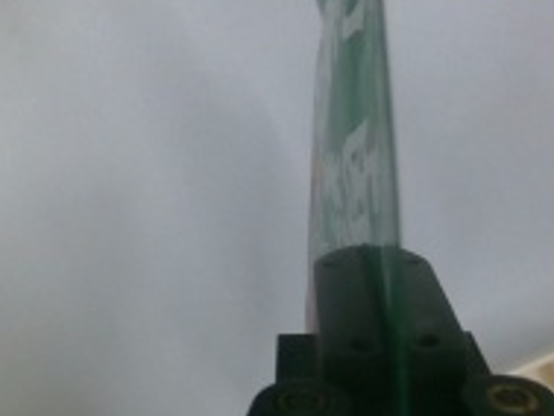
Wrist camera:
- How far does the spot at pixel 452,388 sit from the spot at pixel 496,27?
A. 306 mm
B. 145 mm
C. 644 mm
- A
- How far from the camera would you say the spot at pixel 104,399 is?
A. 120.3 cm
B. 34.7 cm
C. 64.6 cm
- B
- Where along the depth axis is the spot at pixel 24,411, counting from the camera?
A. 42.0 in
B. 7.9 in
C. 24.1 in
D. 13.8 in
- D
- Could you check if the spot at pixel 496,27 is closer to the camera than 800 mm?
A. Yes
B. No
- A
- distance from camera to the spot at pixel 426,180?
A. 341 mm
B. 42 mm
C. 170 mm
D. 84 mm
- A
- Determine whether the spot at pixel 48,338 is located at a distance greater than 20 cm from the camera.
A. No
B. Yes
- B
